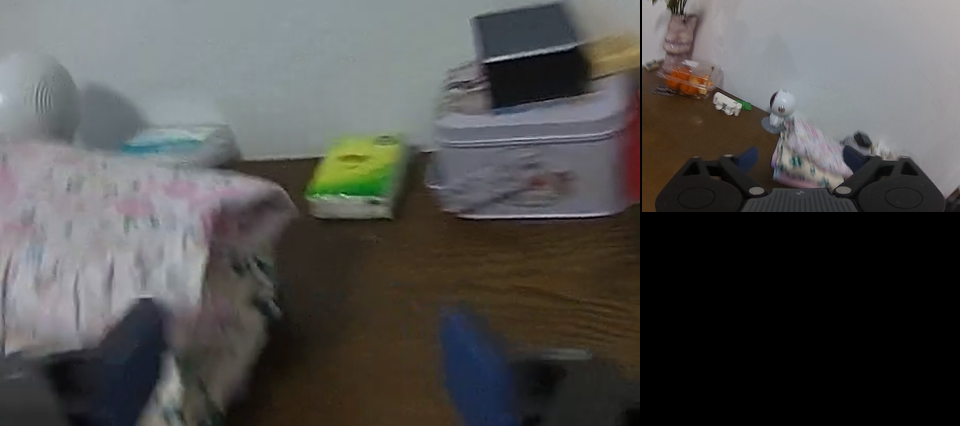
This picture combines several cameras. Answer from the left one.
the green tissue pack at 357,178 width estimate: 5.3 cm
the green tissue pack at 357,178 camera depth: 42.3 cm
